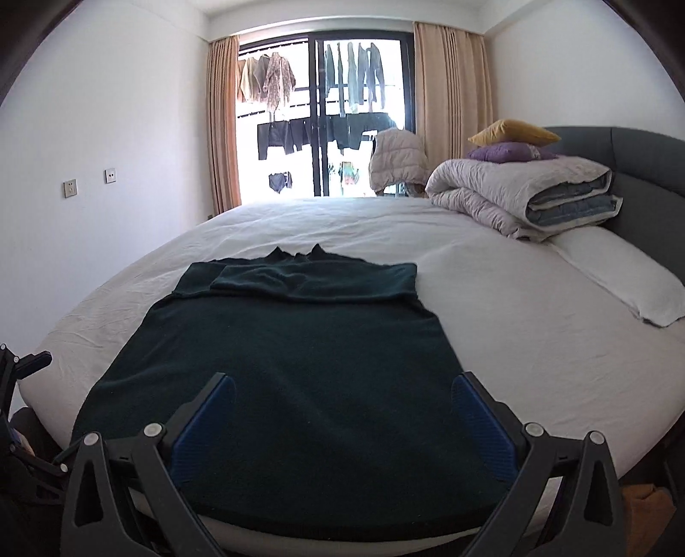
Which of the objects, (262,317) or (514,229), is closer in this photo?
(262,317)

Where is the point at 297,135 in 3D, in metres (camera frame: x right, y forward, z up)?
(-0.661, 3.185, 2.301)

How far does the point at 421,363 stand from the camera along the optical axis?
0.275 metres

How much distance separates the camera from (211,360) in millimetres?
274

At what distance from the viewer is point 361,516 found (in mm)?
133

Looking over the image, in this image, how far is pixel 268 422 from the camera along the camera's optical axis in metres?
0.207

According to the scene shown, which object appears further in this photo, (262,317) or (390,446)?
(262,317)

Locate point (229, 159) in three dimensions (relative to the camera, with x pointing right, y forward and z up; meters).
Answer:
(-1.129, 2.140, 1.350)

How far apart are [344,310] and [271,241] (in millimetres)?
438

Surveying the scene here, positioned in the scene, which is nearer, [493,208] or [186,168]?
[493,208]

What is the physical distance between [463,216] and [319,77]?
228.6 cm

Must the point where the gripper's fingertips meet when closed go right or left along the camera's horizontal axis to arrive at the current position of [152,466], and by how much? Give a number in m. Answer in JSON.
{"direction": "left", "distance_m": 0.053}

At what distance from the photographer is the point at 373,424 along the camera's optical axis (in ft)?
0.679

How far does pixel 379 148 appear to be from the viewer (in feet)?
6.722

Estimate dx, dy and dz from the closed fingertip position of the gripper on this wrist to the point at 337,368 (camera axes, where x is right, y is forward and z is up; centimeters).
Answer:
(-0.8, 14.4, -4.0)

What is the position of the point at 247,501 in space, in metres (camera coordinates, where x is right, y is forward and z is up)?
(-0.071, 0.138, -0.150)

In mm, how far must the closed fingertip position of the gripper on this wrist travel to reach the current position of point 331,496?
109

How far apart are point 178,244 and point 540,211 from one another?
1275 millimetres

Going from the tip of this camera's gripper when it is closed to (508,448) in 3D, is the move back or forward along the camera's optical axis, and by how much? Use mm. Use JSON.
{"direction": "back", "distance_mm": 71}

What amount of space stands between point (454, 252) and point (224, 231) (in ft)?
2.501

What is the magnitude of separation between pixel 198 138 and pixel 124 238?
1.279 metres

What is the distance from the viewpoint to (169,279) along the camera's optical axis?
0.493 meters

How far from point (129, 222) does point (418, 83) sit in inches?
103.59

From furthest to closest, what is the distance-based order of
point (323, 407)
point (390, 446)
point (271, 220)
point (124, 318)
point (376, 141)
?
point (376, 141) > point (271, 220) > point (124, 318) > point (323, 407) > point (390, 446)

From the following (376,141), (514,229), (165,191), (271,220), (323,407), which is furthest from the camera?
(376,141)

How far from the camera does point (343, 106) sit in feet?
8.308

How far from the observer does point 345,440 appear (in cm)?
19.3
